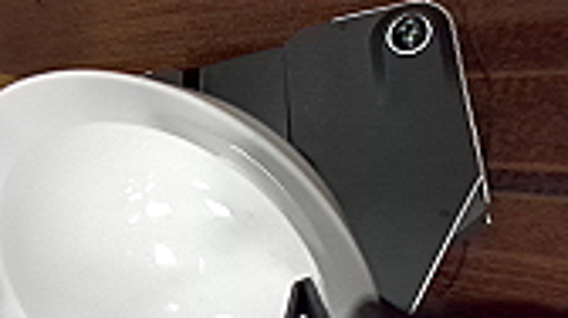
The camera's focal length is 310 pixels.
the point at (468, 143) camera range: 35.4cm
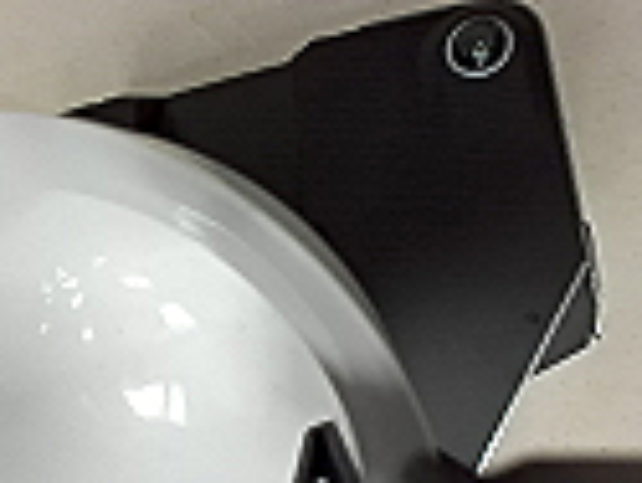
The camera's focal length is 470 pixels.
the point at (305, 146) camera range: 43.2cm
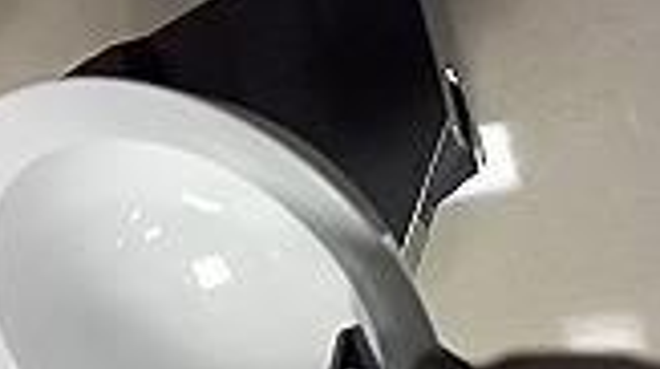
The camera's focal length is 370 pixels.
the point at (99, 277) camera range: 16.8cm
